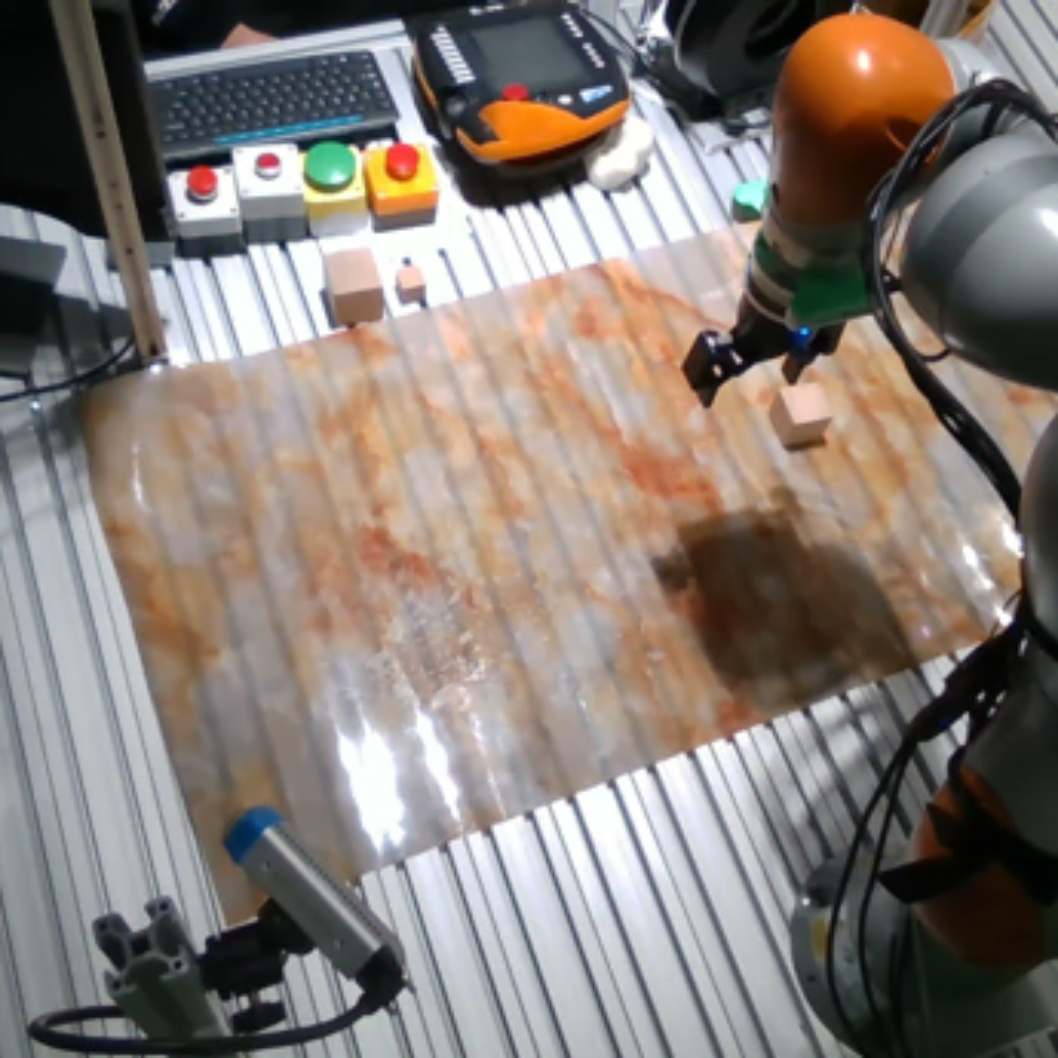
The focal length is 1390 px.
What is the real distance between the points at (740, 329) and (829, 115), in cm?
29.4
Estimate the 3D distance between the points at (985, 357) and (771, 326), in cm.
35.1
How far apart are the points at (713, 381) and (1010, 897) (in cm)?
54.5
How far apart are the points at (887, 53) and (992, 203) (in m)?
0.17
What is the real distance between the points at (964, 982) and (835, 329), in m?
0.58
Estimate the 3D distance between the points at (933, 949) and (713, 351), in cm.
53.7
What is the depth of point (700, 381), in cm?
127.4
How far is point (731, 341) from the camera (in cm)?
124.6
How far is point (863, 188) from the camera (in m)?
1.00
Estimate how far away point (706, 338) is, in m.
1.24
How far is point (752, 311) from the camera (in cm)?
121.1
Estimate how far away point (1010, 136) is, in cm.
89.1
